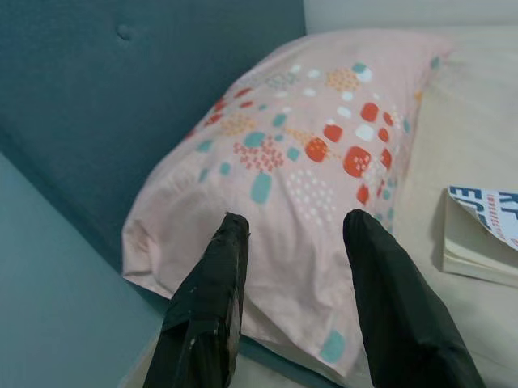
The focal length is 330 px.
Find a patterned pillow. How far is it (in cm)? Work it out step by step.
Location: (304, 143)
Edges: (181, 144), (391, 206)
Apparent size = √((391 - 181)² + (206 - 144)²) = 219 px
Real size ≈ 29.6 cm
Distance from the camera = focal length · real size / apparent size = 330 · 29.6 / 219 = 44.6 cm
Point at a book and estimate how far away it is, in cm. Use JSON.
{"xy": [481, 221], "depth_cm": 39.4}
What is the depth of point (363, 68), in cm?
51.1
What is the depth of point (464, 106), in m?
0.615
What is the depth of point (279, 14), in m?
0.854
